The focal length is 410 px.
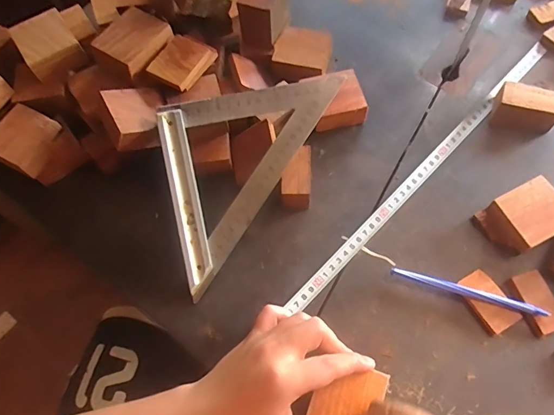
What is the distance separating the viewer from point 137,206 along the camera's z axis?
441 mm

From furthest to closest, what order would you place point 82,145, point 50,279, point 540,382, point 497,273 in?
point 50,279, point 82,145, point 497,273, point 540,382

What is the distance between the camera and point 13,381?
1.195 m

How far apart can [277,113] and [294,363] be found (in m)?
0.252

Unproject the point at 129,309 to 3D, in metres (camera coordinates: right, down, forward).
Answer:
(-0.205, 0.143, 0.567)

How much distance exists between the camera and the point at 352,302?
0.385 m

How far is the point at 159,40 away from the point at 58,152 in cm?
15.6

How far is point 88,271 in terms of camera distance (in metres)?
1.329

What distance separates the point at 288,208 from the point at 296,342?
5.81 inches

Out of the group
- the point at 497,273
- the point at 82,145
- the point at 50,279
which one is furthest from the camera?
the point at 50,279

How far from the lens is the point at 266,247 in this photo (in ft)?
1.351

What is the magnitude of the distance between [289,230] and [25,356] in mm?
1205

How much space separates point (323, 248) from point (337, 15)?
0.316 m

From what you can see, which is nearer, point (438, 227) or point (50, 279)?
point (438, 227)

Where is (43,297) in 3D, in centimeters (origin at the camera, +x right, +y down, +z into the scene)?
(-73.7, 28.6, 129.0)

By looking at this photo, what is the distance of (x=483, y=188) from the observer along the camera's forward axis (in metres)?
0.428

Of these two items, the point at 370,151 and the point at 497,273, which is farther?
the point at 370,151

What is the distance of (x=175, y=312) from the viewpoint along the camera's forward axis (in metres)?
0.389

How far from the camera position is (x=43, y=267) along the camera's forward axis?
130.9 centimetres

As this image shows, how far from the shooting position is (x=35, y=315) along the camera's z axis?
1.274m

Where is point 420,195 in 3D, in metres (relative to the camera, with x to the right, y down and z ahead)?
(0.150, -0.012, 0.427)

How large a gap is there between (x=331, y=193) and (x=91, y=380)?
36.8cm

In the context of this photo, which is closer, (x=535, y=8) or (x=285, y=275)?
(x=285, y=275)
